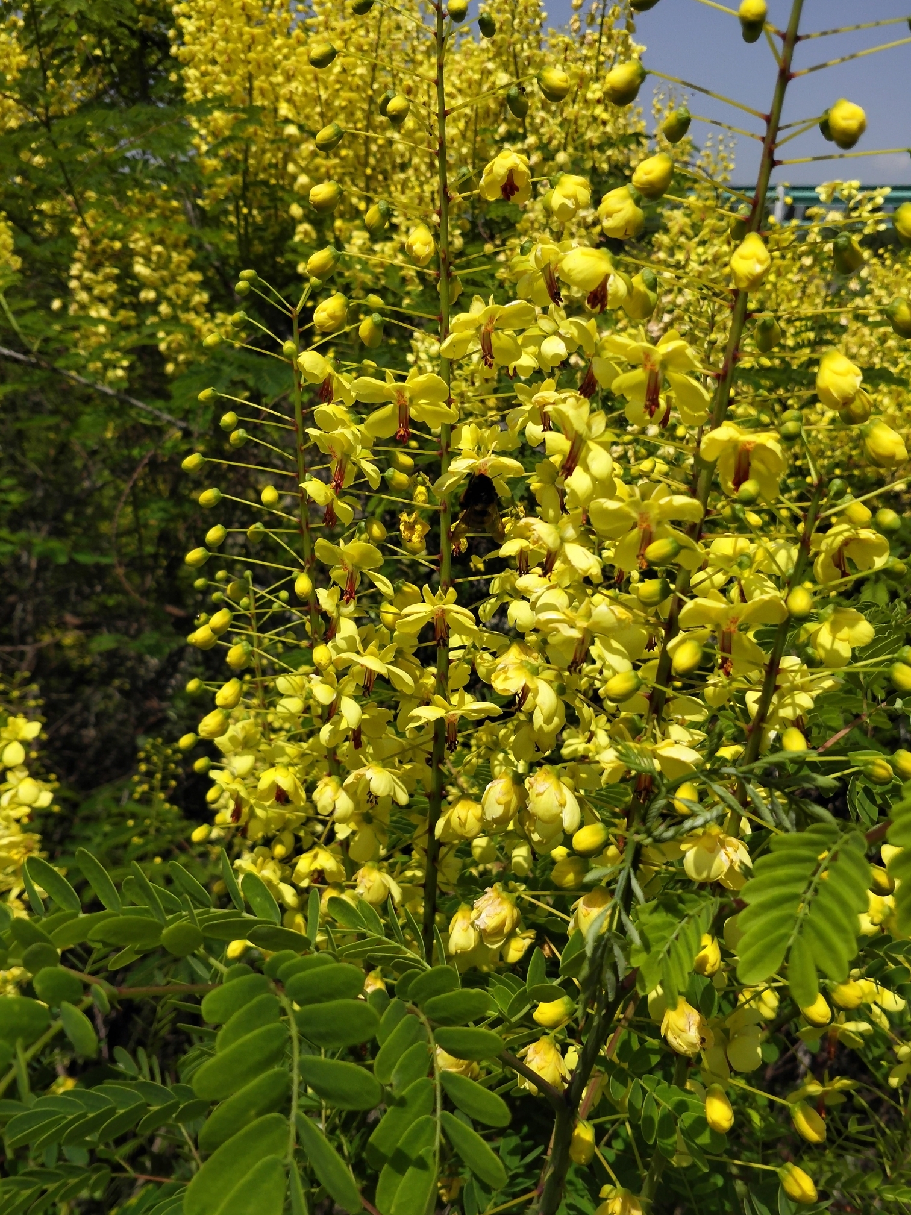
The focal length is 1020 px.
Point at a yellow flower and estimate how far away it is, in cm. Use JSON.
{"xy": [745, 458], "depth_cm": 25.5}
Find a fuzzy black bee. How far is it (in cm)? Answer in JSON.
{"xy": [478, 513], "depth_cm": 34.7}
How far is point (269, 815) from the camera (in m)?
0.366
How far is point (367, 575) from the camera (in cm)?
34.6
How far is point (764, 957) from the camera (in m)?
0.229
